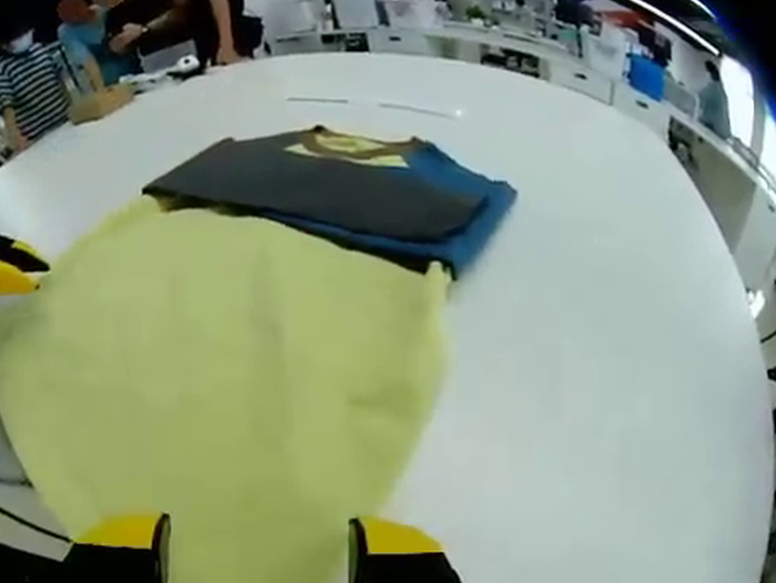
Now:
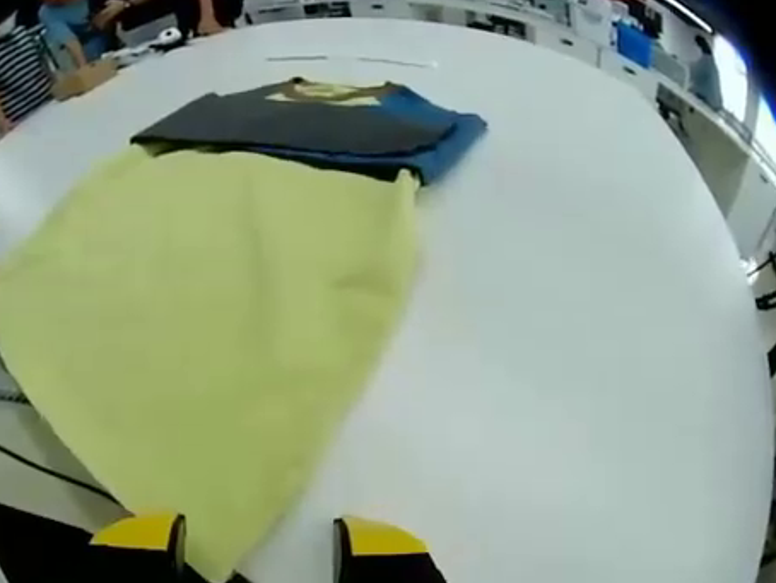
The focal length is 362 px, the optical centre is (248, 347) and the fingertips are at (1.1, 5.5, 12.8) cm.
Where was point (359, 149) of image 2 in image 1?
[386, 228]
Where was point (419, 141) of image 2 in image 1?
[450, 222]
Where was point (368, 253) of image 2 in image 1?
[391, 364]
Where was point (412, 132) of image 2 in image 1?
[442, 208]
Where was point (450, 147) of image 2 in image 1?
[480, 227]
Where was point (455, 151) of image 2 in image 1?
[485, 231]
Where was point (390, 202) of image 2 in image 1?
[418, 302]
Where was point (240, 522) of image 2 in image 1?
out of view
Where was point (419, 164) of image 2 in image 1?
[450, 255]
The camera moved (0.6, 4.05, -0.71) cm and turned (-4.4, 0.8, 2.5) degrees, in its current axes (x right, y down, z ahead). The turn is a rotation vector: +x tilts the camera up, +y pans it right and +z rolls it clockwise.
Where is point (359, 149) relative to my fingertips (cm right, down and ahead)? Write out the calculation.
Match in image 1: (386, 228)
Lens distortion: too large to triangulate
Depth by eye ≈ 22.3 cm
Right of the camera ≈ 8.0 cm
Down from the camera ≈ -14.2 cm
From the fingertips = (right, down, depth) − fingertips = (8.0, -14.2, 22.3) − (1.1, 5.5, 12.8) = (6.9, -19.7, 9.5) cm
Between the fingers? no
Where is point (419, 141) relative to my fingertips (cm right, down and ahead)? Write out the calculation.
Match in image 1: (450, 222)
Lens distortion: too large to triangulate
Depth by eye ≈ 20.9 cm
Right of the camera ≈ 12.3 cm
Down from the camera ≈ -15.0 cm
From the fingertips = (right, down, depth) − fingertips = (12.3, -15.0, 20.9) − (1.1, 5.5, 12.8) = (11.2, -20.5, 8.1) cm
Between the fingers? no
